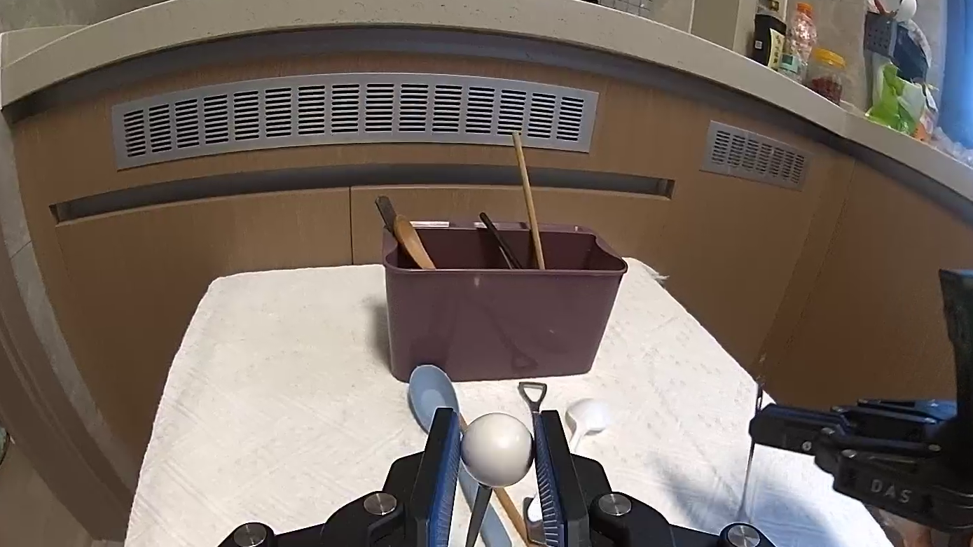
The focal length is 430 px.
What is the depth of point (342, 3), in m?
0.33
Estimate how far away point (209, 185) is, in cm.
41.1
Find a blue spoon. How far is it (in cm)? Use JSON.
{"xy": [428, 388], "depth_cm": 31.5}
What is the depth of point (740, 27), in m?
0.81
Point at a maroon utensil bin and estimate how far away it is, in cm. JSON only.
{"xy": [478, 318], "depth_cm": 32.0}
